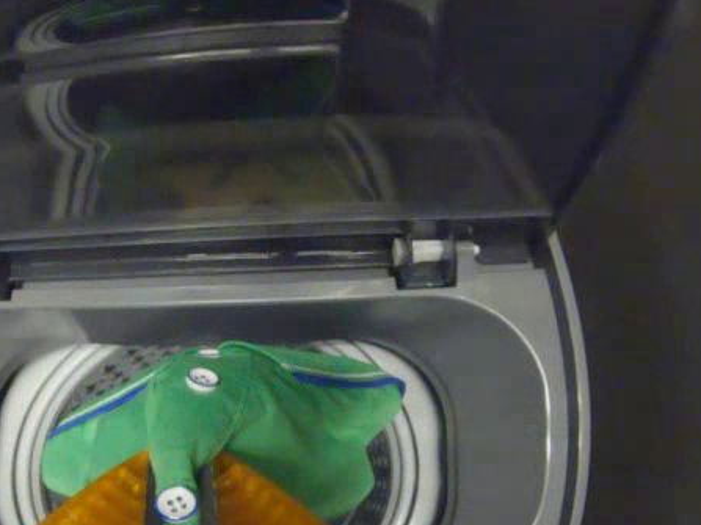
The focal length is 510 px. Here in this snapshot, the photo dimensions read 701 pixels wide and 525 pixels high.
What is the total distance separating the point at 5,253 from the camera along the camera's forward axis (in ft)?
0.627

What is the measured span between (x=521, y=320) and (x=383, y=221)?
7.9 centimetres

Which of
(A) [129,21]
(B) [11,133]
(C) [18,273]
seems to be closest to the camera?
(A) [129,21]

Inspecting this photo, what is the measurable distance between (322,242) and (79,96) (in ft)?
0.387

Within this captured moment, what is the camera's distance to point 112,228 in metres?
0.197

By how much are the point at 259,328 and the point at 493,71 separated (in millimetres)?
155

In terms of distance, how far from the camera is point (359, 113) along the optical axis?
0.166 meters

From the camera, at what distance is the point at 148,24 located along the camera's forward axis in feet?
0.395

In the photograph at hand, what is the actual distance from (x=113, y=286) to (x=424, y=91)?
0.155m

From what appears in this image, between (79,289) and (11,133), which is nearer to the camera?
(11,133)

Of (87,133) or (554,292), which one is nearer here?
(87,133)

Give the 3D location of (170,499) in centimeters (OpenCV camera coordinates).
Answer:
(-3.7, 6.4, 10.0)

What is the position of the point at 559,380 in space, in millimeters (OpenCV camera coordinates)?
(97, 57, 205)

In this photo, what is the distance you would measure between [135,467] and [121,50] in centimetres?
13.9

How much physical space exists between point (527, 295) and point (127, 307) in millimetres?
176

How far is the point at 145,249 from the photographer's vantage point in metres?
0.205

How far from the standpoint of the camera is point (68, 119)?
0.145 meters

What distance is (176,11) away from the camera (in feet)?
0.390

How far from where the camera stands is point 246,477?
12.0cm

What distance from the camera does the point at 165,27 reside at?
123 mm

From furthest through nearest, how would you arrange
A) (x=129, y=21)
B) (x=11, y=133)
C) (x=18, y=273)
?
(x=18, y=273) → (x=11, y=133) → (x=129, y=21)

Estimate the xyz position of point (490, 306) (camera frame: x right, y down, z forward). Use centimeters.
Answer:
(6.2, 2.1, 21.4)
